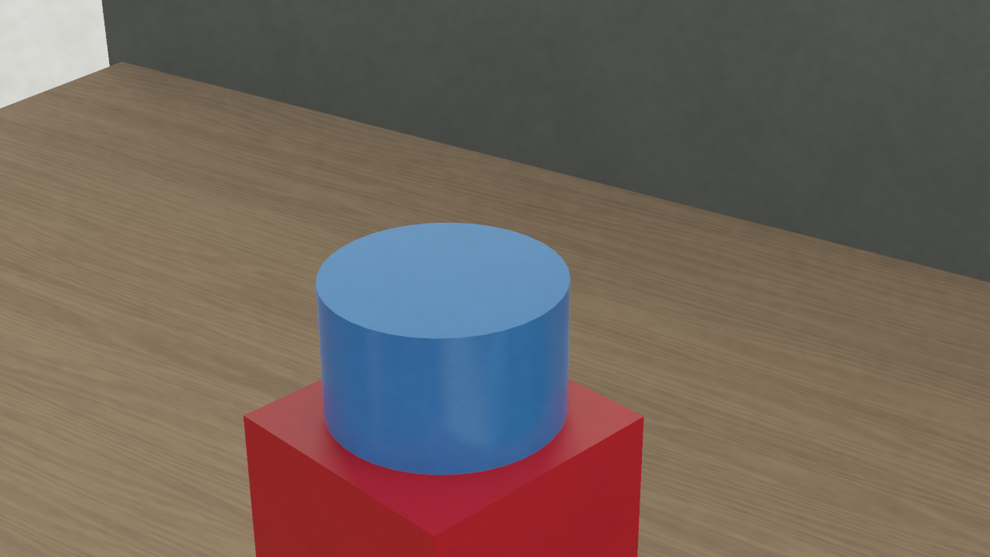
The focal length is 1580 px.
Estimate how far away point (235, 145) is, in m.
0.890
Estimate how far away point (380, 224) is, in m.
0.795
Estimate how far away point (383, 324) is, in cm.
23.9
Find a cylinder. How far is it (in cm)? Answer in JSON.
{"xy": [444, 346], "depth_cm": 23.6}
